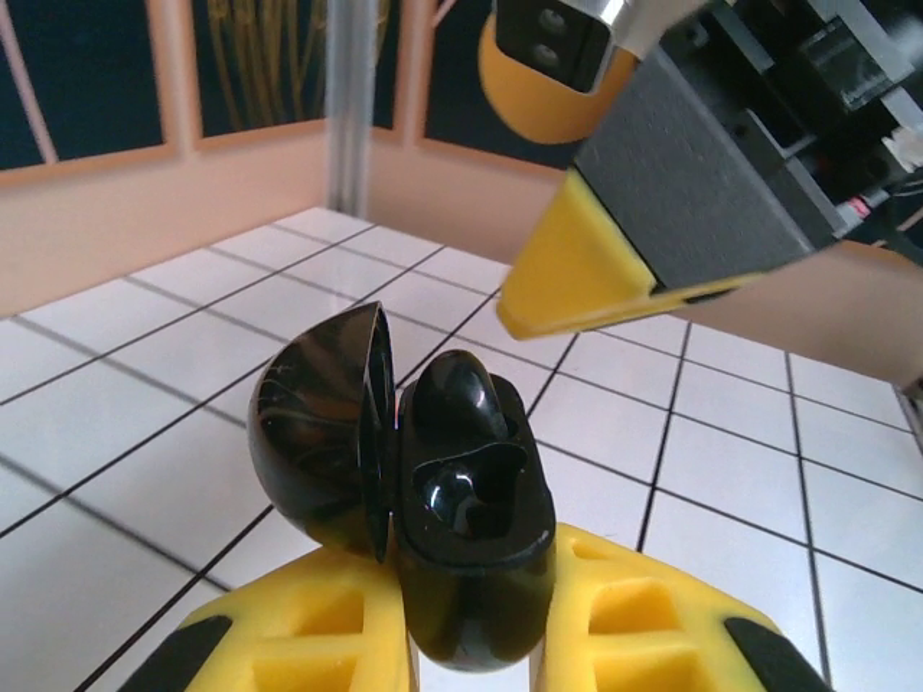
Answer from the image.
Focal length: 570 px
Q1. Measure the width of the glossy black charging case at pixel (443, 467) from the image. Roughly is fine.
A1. 0.05 m

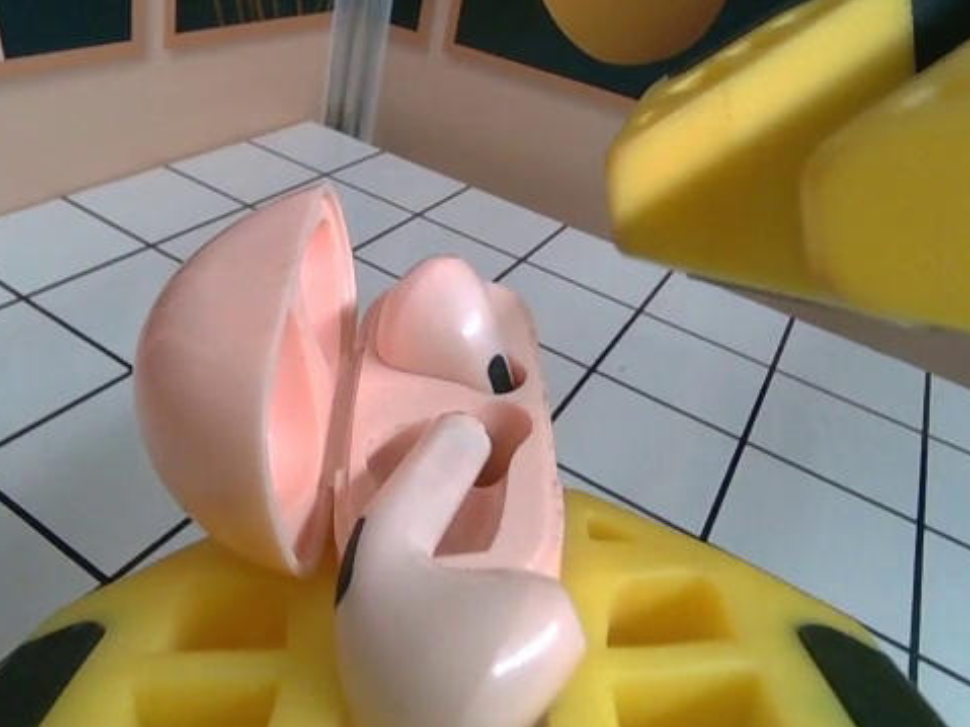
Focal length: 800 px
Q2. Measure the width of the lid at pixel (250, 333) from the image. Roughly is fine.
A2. 0.02 m

